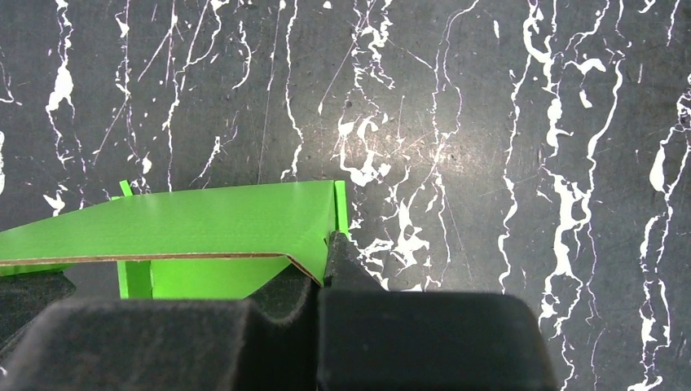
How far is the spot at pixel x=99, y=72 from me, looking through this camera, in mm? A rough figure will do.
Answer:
About 212 mm
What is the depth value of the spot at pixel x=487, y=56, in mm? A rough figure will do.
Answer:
About 212 mm
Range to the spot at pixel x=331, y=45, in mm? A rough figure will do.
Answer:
About 211 mm
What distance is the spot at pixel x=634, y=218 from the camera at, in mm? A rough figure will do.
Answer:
About 218 mm
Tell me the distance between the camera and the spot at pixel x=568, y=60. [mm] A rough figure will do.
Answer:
About 212 mm
